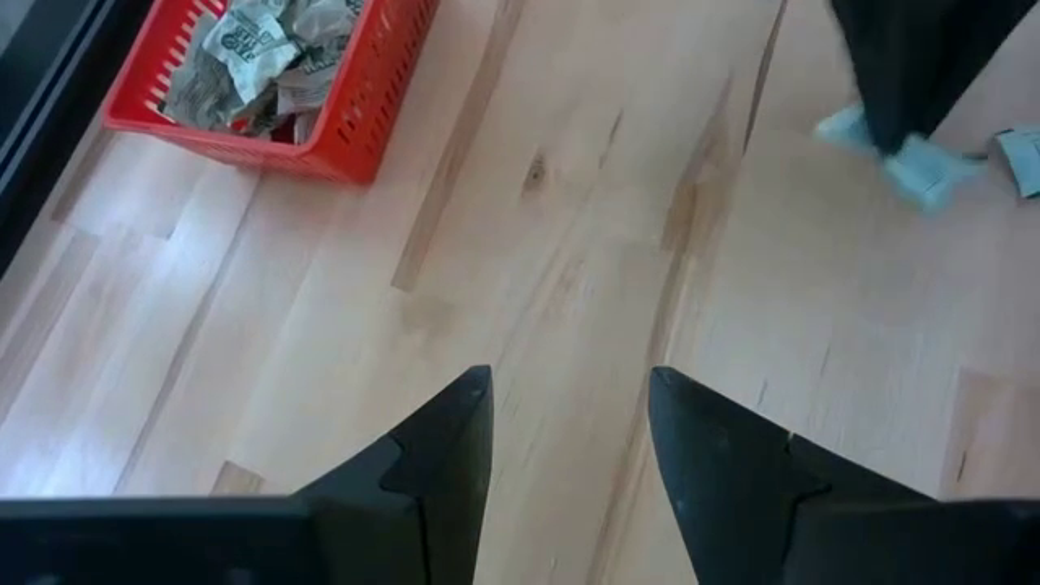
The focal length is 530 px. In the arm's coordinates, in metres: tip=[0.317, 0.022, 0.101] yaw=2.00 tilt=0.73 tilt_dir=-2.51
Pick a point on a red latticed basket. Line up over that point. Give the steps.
Red latticed basket: at (342, 153)
Spot straight below the gripper: (596, 437)
Gap right in the picture: about -0.098 m
Gap up in the picture: about 0.113 m
Picture right, in the arm's axes = (cos(yaw), sin(yaw)) = (cos(2.00), sin(2.00)) = (-0.416, 0.909)
Picture up, in the arm's axes = (-sin(yaw), cos(yaw)) = (-0.909, -0.416)
Move = gap right * picture right + gap up * picture up = -0.098 * (-0.416, 0.909) + 0.113 * (-0.909, -0.416) = (-0.062, -0.136) m
Goal = tip + move = (0.317, 0.022) + (-0.062, -0.136) = (0.255, -0.114) m
Distance to move = sqrt((-0.062)^2 + (-0.136)^2) = 0.149 m
Lined up to begin with (within 0.02 m)? 0.149 >= 0.02, so no
